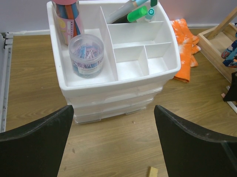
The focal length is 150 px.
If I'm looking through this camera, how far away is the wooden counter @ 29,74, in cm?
47.8 cm
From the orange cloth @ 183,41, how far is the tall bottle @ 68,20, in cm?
49.7 cm
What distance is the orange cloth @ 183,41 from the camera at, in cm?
58.9 cm
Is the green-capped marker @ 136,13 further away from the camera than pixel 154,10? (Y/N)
N
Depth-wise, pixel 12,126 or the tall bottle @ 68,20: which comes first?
the tall bottle @ 68,20
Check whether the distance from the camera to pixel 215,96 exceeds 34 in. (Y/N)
N
